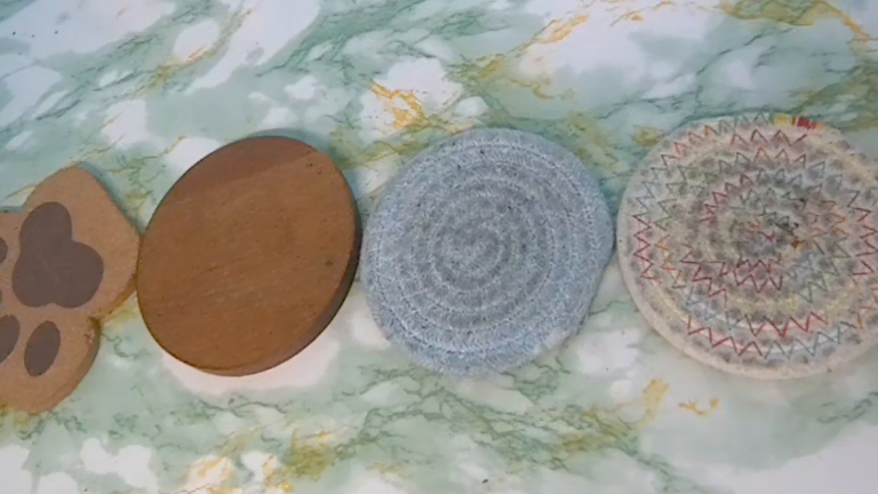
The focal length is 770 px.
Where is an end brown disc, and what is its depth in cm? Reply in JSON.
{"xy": [247, 262], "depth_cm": 35.2}
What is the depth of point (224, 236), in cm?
36.2
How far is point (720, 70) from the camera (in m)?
0.34
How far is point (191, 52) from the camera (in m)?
0.43
